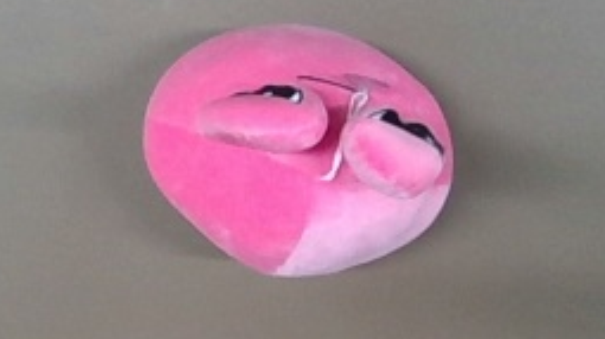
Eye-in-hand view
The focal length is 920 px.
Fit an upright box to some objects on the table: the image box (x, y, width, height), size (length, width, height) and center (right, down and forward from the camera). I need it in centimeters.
pink plush toy: [145, 26, 308, 249], [17.4, 13.5, 18.6], [-0.6, -1.3, 53.8] cm

